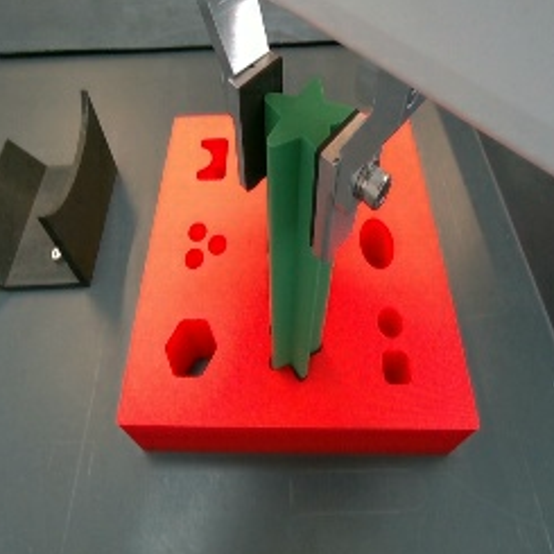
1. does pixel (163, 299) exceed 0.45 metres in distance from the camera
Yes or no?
No
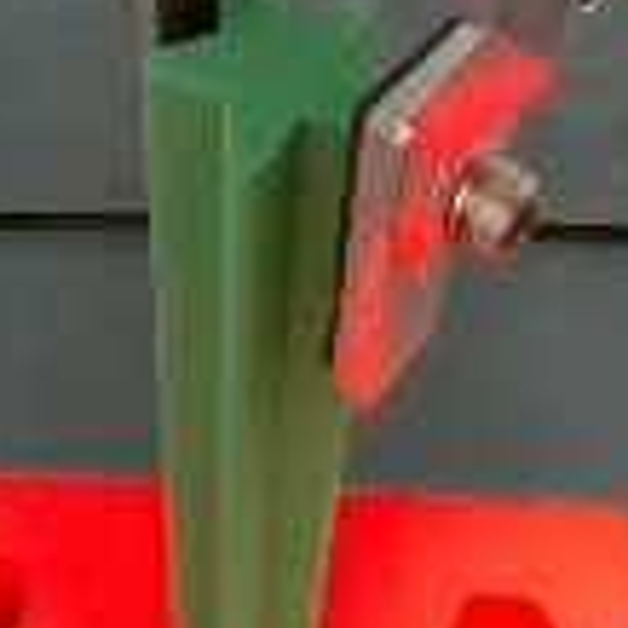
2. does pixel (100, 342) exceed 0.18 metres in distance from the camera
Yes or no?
Yes
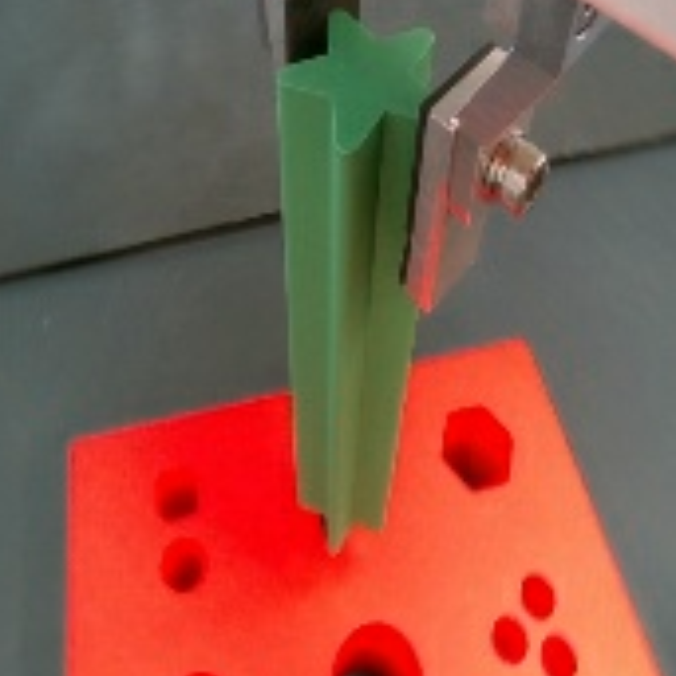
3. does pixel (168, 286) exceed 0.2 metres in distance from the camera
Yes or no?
Yes
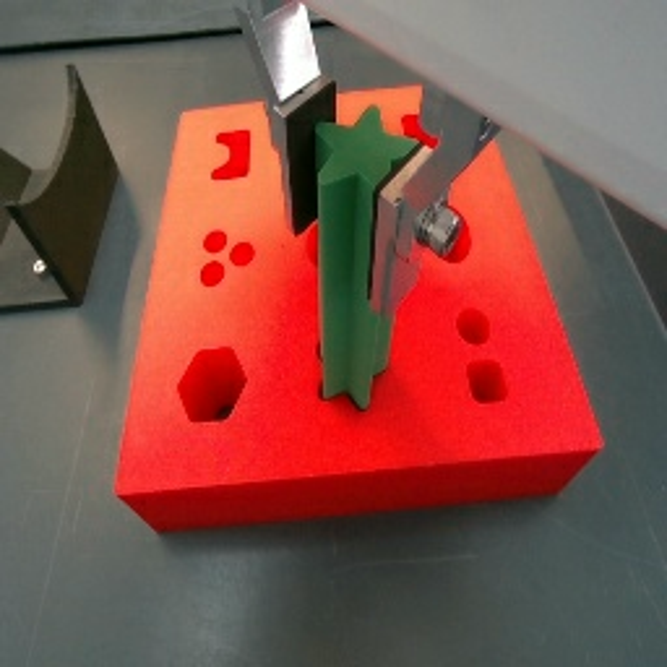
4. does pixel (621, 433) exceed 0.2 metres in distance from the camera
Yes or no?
Yes
